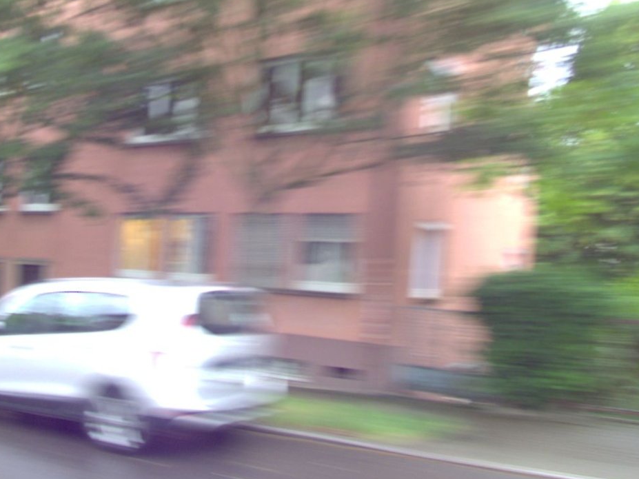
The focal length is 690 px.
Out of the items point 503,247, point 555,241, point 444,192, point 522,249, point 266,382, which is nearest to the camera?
point 266,382

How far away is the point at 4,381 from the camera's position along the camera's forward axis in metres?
7.08

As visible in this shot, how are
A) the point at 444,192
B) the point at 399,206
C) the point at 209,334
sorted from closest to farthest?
the point at 209,334
the point at 399,206
the point at 444,192

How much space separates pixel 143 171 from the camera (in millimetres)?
14625

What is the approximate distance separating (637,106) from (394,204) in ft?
12.0

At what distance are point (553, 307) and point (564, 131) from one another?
7.86 ft

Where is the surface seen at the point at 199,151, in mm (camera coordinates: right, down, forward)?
(-2019, -1432, 11496)

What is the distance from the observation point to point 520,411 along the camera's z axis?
1086 cm

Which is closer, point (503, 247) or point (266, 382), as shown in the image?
point (266, 382)

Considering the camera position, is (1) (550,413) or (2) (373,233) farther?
(2) (373,233)

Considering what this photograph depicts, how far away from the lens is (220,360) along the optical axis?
20.8ft

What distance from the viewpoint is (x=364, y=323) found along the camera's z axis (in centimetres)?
1225

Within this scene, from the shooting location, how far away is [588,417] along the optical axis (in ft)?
33.9

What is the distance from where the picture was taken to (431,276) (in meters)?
13.9

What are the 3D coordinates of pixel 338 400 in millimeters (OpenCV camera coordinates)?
(311, 2606, 11601)

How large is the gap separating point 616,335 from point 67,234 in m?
11.2

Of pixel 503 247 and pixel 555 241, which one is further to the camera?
pixel 555 241

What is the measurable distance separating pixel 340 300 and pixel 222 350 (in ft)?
20.6

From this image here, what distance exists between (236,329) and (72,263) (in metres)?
10.1

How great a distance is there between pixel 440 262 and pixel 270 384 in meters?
7.53

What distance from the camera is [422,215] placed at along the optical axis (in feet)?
41.9

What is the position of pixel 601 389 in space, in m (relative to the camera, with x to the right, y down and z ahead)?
(3.90, 2.07, 10.48)

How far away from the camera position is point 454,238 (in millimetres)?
14634
